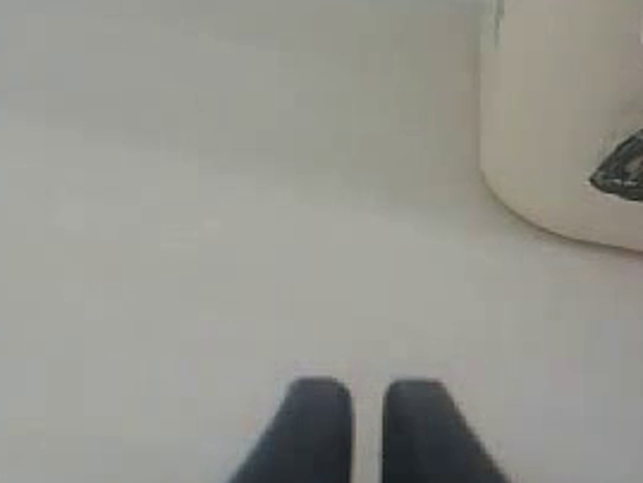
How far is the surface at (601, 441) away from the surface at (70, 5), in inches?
14.1
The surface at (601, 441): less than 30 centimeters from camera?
No
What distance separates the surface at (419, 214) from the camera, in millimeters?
489
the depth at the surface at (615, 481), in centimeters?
37.7
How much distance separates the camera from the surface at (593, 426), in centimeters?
39.6
